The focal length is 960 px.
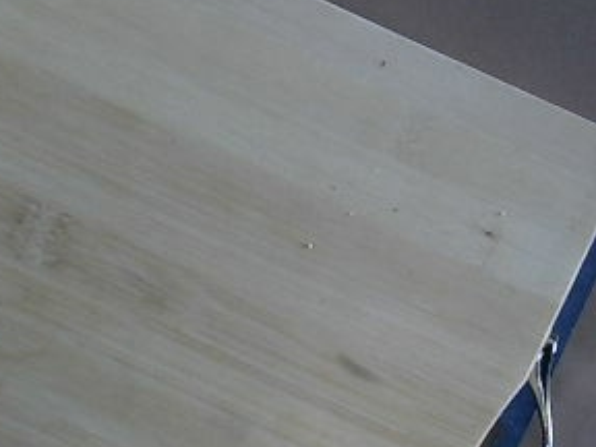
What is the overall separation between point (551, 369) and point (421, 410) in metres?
0.045

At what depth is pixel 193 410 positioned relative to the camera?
301 mm

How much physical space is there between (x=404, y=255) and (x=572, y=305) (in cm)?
5.8

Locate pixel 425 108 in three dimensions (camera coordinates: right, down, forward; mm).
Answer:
(40, -35, 302)

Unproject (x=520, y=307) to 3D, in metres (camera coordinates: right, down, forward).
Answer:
(0.070, 0.026, 0.297)

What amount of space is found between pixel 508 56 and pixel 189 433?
0.516 ft

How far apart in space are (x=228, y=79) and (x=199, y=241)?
0.051 meters

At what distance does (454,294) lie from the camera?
298 mm

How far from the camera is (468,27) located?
0.311m

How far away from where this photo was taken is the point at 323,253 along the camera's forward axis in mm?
301

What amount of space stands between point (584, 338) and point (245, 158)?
4.87 inches

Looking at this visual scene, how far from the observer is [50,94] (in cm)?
30.9

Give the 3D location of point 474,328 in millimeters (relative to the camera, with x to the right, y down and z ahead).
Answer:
(56, 33, 297)

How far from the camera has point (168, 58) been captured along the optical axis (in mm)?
308

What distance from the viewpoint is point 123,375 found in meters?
0.303

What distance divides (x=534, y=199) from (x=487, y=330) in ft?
0.142

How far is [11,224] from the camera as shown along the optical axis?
0.308 metres

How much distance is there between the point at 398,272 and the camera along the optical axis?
0.299 meters
